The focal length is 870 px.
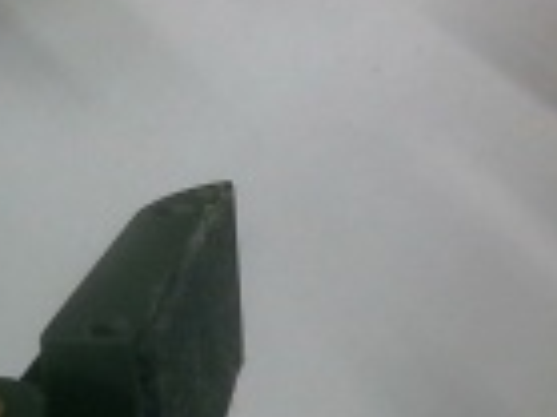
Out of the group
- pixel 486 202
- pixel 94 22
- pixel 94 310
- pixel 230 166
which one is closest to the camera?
pixel 94 310

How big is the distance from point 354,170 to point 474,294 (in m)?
0.041

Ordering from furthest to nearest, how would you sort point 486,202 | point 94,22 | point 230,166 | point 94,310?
point 94,22 → point 230,166 → point 486,202 → point 94,310

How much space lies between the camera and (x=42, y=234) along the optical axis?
0.674 feet

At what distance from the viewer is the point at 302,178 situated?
19.7 cm

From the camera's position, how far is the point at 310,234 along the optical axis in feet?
0.619

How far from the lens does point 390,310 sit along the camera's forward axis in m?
0.175

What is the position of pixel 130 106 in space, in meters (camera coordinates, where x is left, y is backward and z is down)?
(0.035, -0.220, -0.025)

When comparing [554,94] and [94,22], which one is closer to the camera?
[554,94]

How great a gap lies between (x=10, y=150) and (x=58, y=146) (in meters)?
0.012

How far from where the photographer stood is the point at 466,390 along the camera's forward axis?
163mm

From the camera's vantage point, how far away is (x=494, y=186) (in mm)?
184

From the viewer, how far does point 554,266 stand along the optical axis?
0.171 meters

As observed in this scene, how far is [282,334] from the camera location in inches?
7.00

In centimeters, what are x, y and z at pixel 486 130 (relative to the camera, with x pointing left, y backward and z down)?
(-4.7, -19.2, -1.8)

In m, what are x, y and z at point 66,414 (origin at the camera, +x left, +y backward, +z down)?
(0.017, -0.073, 0.016)

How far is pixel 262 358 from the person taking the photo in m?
0.176

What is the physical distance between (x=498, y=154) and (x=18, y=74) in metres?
0.125

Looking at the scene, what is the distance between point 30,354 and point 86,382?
0.125m

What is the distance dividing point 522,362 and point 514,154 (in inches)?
1.90

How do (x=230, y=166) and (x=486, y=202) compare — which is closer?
(x=486, y=202)
